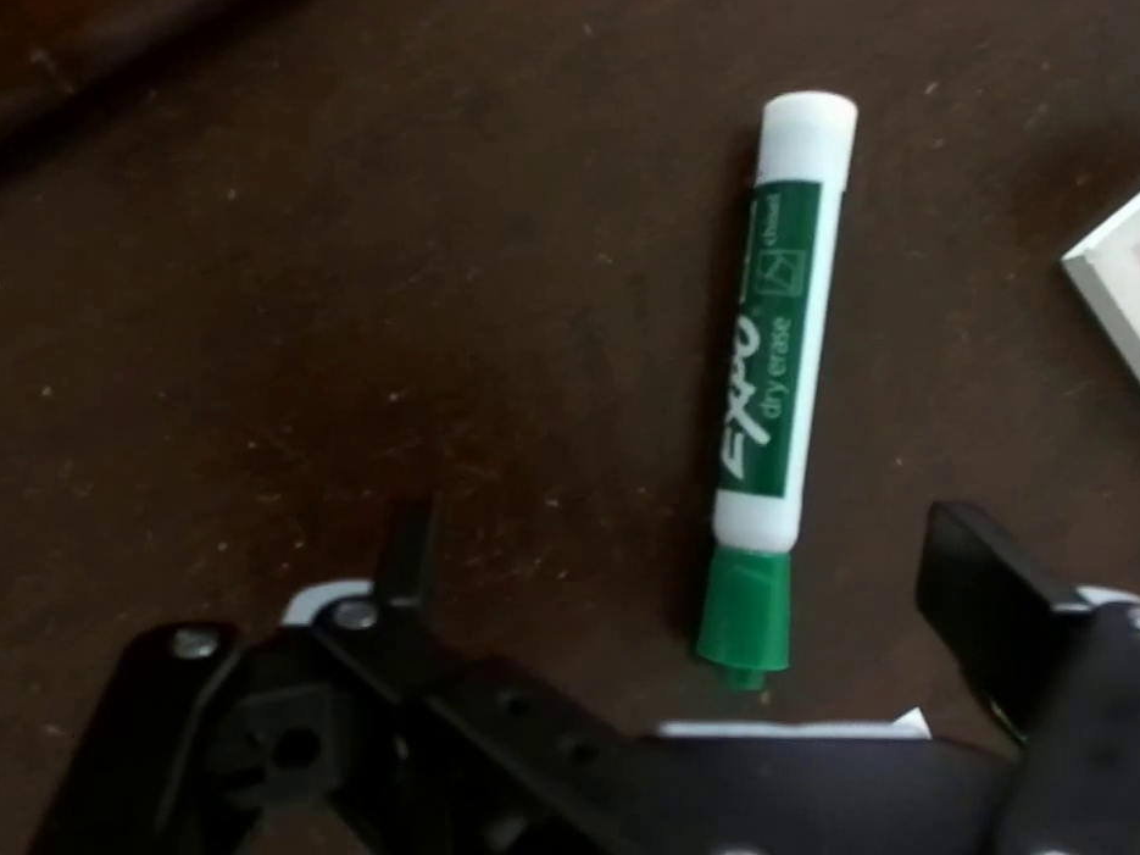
What's the grasp width for the marker?
~1.7 centimeters
distance camera the marker
~17.9 centimeters
